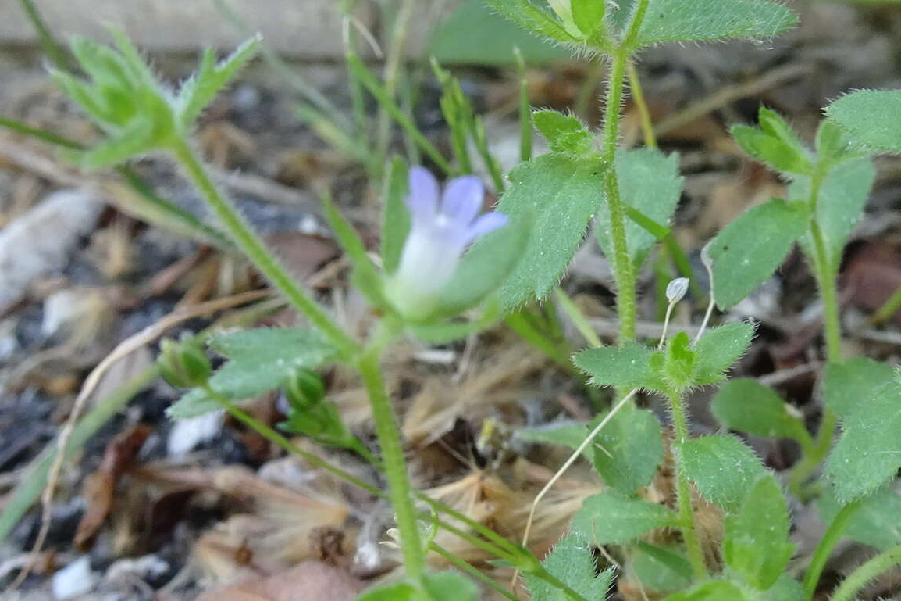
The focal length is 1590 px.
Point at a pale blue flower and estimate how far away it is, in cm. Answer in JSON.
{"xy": [437, 238], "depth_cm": 11.4}
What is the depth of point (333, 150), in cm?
22.5
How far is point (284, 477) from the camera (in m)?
0.178
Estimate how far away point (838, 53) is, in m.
0.225
